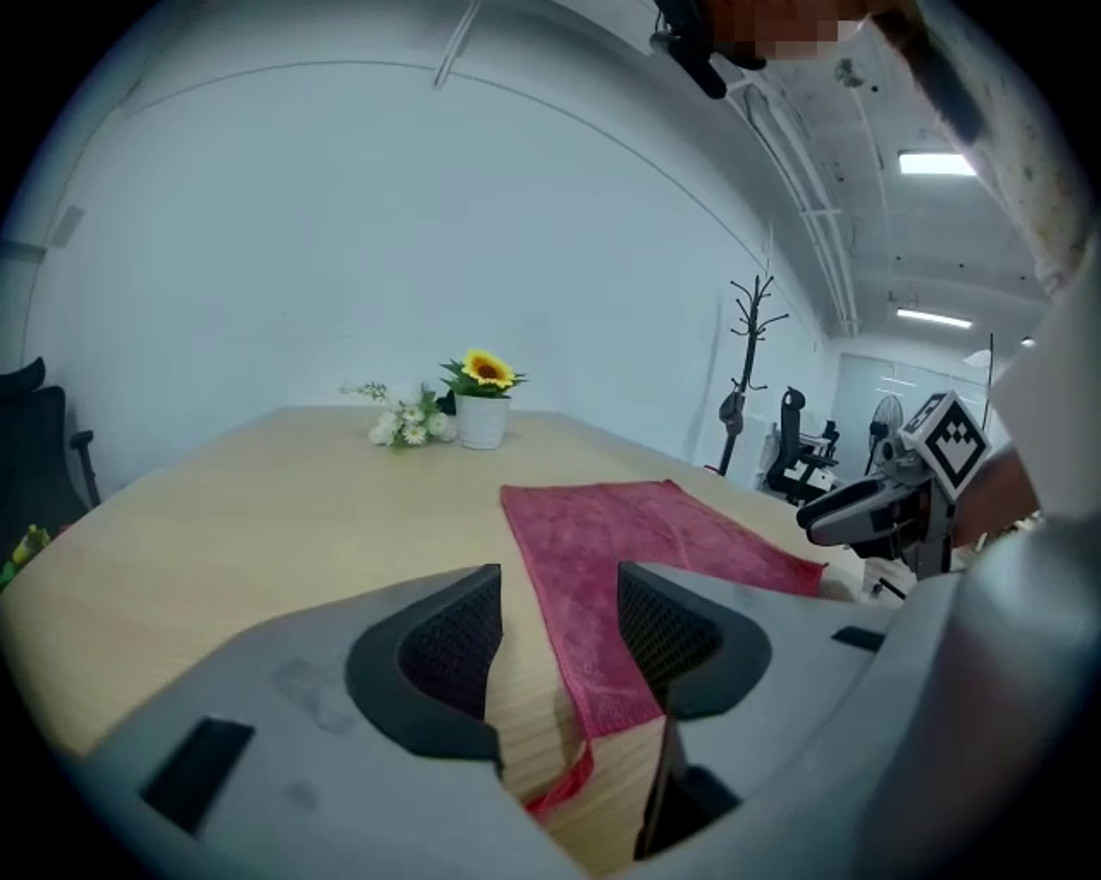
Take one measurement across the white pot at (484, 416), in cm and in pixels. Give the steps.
True size ≈ 8.3 cm
Edges: (459, 422), (505, 424)
Apparent size = √((505 − 459)² + (424 − 422)²) = 46 px
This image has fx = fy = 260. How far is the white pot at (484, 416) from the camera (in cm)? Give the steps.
Distance = focal length × true size ÷ apparent size = 260 × 8.3 ÷ 46 = 46.9 cm
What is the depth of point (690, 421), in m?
1.528
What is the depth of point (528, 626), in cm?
13.9
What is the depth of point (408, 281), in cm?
68.7
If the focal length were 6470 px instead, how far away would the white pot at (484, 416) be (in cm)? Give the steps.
Distance = focal length × true size ÷ apparent size = 6470 × 8.3 ÷ 46 = 1167.4 cm
